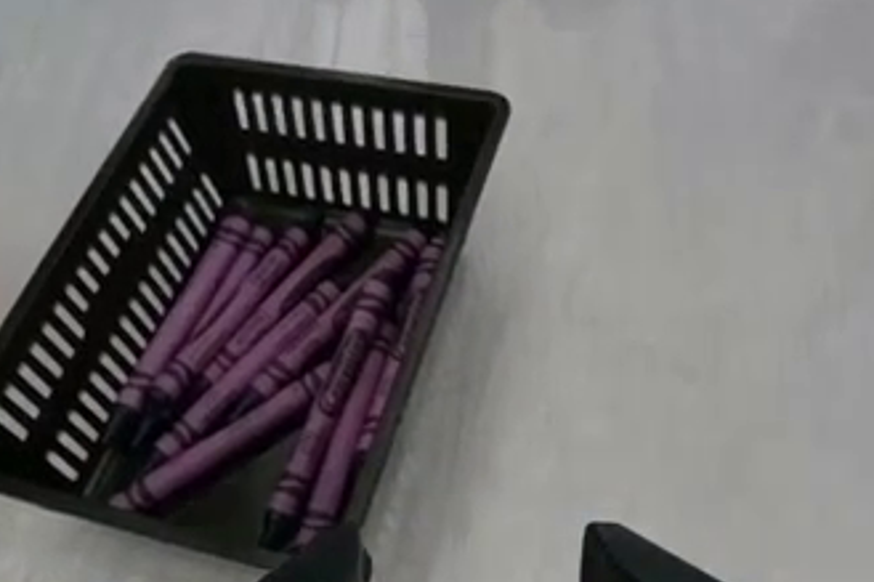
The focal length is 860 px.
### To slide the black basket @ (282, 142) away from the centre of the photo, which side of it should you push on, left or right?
Right.

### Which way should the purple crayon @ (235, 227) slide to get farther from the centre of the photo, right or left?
Left.

